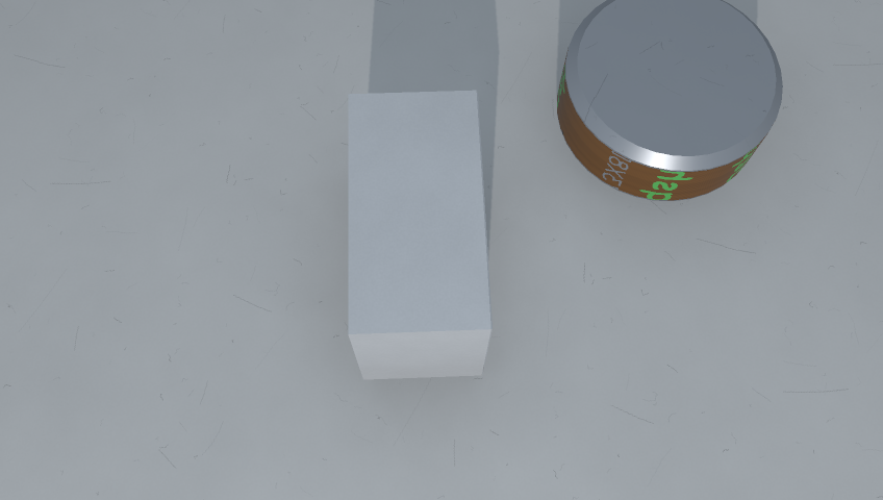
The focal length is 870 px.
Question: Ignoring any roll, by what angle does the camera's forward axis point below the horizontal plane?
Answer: ~68 degrees

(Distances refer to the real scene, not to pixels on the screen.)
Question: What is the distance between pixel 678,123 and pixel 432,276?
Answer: ~4.7 inches

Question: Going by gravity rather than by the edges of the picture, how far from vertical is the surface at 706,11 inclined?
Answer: ~90 degrees

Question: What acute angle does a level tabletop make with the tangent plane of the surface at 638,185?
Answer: ~90 degrees

